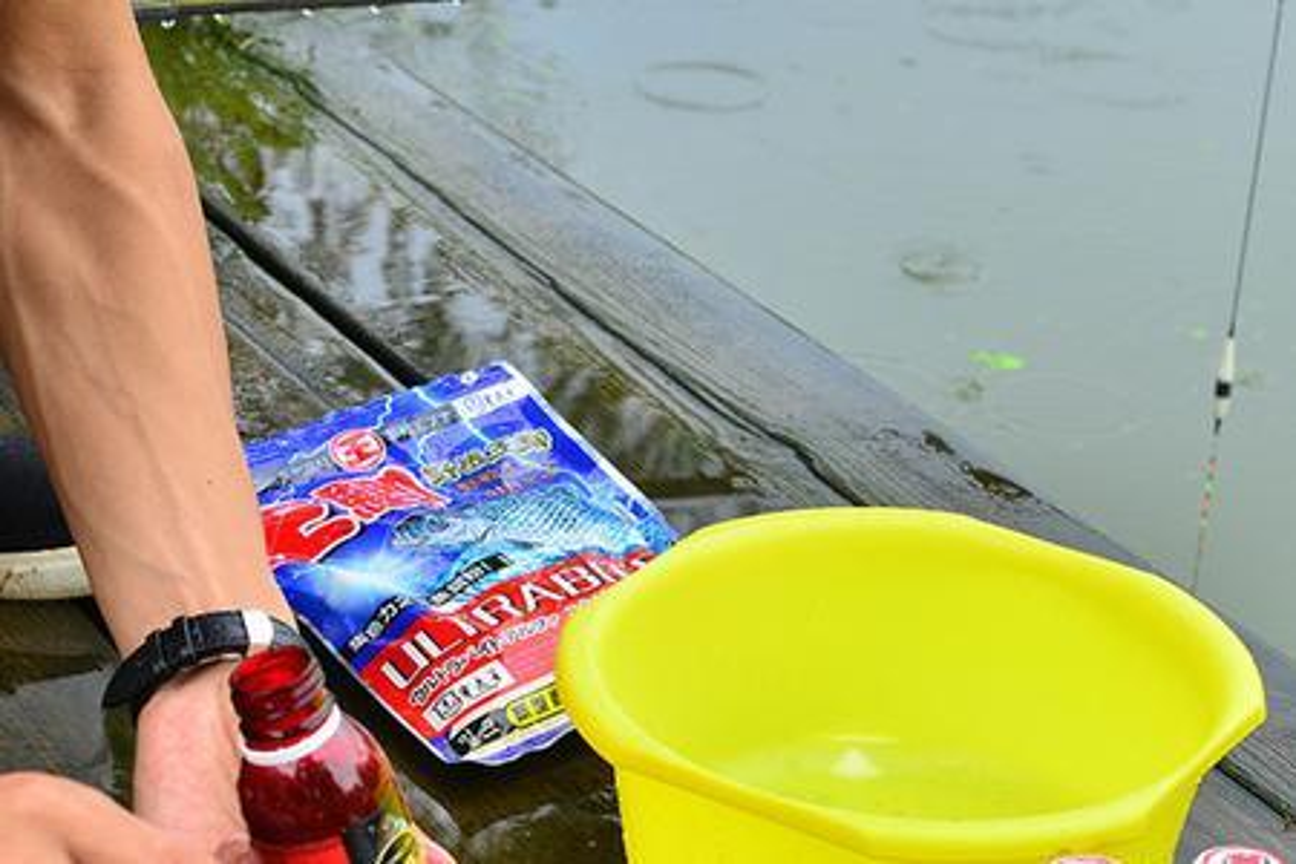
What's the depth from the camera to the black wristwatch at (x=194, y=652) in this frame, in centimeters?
103.4 centimeters.
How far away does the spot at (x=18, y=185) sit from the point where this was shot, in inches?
45.3 inches.
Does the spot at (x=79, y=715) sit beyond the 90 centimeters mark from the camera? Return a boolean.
True
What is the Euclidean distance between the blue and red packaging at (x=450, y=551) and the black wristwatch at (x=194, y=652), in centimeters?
18.8 centimeters.
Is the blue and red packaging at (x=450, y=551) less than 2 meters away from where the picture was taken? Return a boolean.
True
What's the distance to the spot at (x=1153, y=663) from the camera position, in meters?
1.013 meters.
